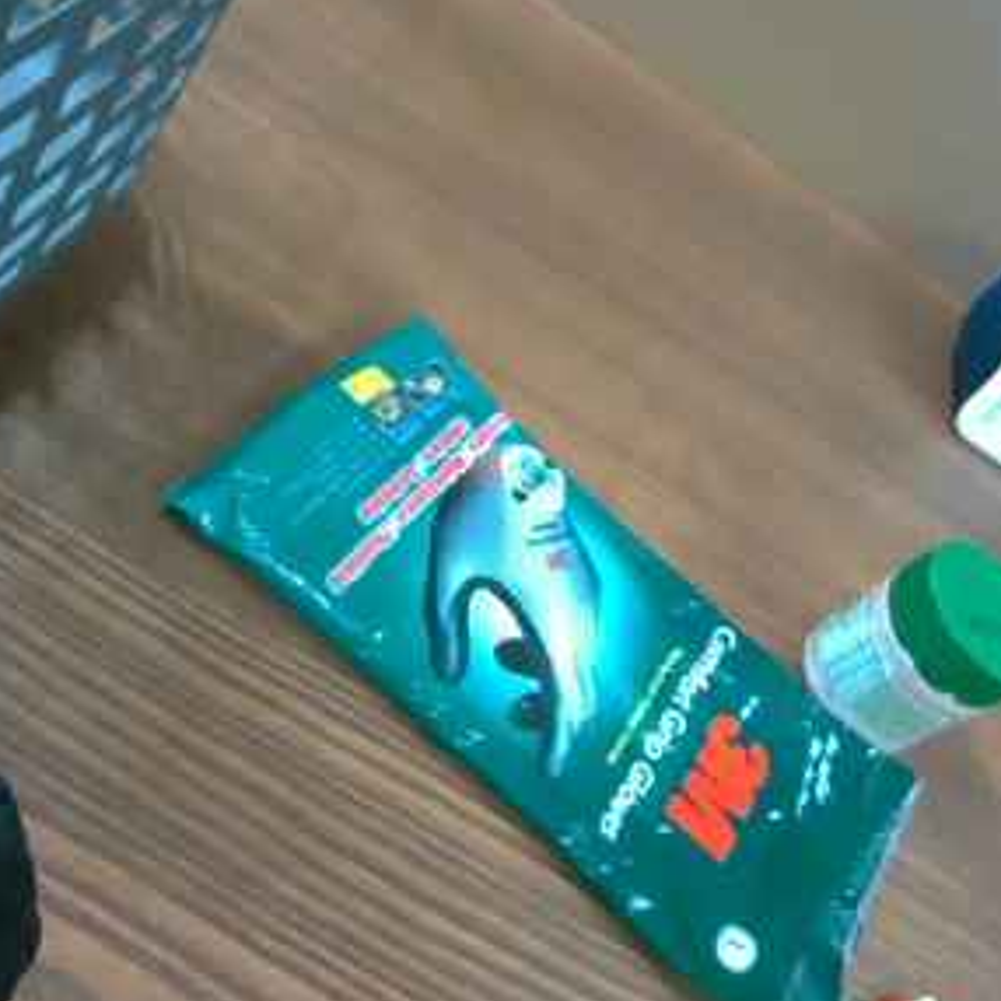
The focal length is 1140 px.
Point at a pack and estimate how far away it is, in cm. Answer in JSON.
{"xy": [722, 810], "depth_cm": 42.2}
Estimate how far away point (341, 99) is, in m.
0.562
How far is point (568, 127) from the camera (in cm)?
65.6
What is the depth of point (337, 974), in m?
0.331
